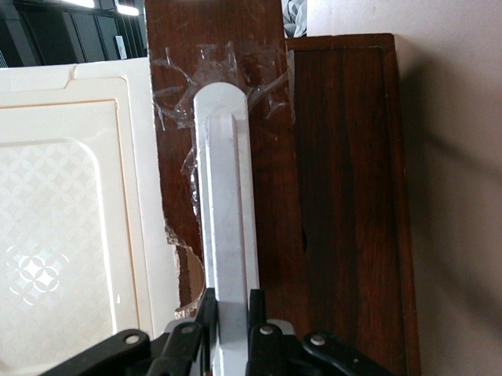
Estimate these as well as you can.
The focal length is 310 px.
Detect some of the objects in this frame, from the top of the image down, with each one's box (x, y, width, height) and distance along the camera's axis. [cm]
- dark brown wooden board: [145, 0, 275, 375]; 27.6 cm
- dark wooden cabinet: [287, 34, 133, 340]; 27.8 cm
- clear plastic tape: [151, 41, 143, 185]; 17.5 cm
- clear plastic tape: [286, 50, 10, 74]; 17.9 cm
- white plastic panel: [0, 59, 179, 316]; 27.6 cm

